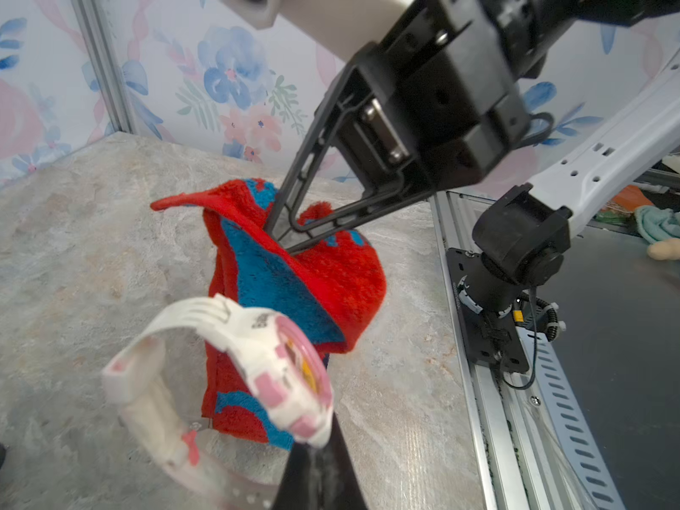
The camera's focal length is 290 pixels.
How far back is the spot at pixel [604, 463] relative to the spot at pixel [115, 419], as seen by the camera? Roughly is fine.
approx. 62mm

Tell me the distance from the viewpoint to the spot at pixel [144, 104]. Roughly is fine.
approx. 610mm

need distance the spot at pixel [194, 245] to the spot at pixel [115, 419]
Roughly is fine.
approx. 223mm

